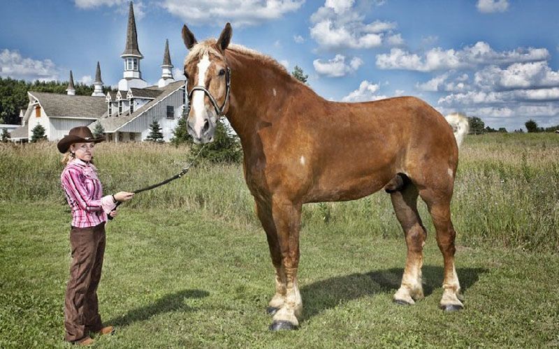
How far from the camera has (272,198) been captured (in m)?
3.90

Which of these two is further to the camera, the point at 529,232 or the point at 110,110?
the point at 110,110

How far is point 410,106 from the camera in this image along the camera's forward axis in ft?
15.4

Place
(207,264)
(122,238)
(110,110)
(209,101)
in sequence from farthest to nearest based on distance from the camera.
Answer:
(110,110) > (122,238) > (207,264) > (209,101)

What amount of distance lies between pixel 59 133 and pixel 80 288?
4187 centimetres

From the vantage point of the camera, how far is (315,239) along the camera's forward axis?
26.4 feet

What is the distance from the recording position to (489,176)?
9.89m

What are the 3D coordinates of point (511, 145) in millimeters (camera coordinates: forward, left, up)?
(21125, -11182, 1400)

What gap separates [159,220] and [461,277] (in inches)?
249

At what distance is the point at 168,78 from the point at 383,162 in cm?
4764

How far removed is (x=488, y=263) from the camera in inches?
250

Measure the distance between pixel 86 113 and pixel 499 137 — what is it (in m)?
36.4

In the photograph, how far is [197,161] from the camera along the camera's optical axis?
14305 millimetres

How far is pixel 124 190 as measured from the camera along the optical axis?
38.4 ft

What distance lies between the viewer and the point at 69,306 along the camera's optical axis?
3.65 metres

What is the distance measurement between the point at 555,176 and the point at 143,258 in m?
8.02

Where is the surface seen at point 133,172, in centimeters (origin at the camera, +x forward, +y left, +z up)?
(1295, 431, 5)

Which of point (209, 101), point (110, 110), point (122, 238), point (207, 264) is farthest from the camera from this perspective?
point (110, 110)

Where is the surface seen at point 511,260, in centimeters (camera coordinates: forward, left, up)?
(646, -343, -126)

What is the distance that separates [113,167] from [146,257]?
8363 millimetres

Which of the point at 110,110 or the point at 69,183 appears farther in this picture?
the point at 110,110

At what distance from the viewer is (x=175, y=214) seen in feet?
33.1

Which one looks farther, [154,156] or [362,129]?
[154,156]
